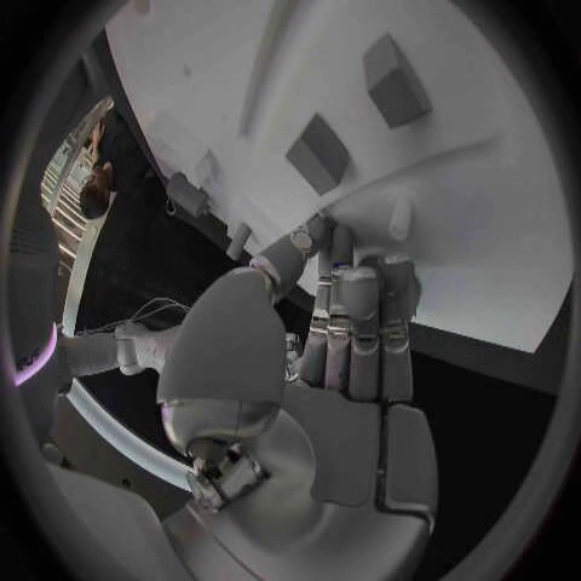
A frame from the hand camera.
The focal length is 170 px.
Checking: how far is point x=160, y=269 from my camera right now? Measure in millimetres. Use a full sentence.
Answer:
Seen from the camera, point x=160, y=269 lies at a depth of 640 mm.
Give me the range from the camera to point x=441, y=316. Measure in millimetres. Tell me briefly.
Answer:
The depth of point x=441, y=316 is 119 mm.
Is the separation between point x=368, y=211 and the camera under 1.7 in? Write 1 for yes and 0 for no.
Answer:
0
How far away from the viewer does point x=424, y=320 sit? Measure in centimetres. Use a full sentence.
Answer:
The estimated depth of point x=424, y=320 from the camera is 15 cm.
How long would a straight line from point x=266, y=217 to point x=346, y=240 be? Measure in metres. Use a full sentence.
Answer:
Measured point to point, point x=266, y=217 and point x=346, y=240 are 0.08 m apart.
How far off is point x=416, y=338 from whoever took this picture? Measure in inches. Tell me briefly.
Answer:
In camera coordinates, point x=416, y=338 has a depth of 8 in.
